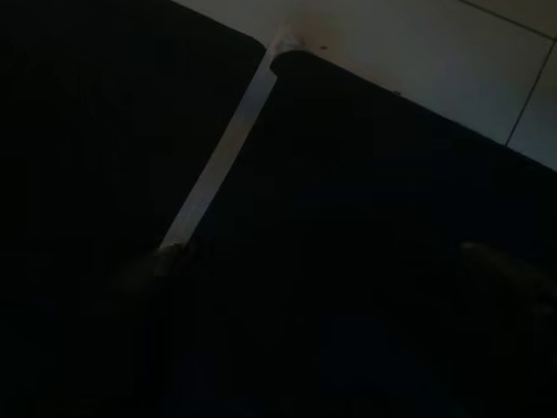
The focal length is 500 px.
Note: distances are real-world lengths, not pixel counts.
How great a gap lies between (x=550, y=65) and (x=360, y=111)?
27.7 centimetres

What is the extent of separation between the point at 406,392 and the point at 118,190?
471 mm

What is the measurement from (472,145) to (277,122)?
26.9 centimetres

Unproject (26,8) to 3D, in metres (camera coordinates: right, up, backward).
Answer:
(-0.379, 0.303, -0.765)

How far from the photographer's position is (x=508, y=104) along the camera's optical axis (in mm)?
685

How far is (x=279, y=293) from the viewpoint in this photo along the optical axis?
26.05 inches

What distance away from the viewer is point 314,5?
732 millimetres

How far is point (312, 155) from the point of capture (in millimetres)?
691

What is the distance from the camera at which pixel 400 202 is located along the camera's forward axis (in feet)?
2.196

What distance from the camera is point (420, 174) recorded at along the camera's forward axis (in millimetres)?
674

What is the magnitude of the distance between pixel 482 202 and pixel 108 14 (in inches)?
23.81

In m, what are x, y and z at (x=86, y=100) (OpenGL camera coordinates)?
(-0.276, 0.157, -0.733)

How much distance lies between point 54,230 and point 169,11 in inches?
14.07

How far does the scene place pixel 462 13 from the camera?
716mm

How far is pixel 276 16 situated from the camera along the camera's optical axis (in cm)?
73.3

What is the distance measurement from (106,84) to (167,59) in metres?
0.096

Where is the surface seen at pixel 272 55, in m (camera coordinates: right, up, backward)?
(-0.007, 0.220, -0.721)

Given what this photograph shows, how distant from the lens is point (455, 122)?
685 mm
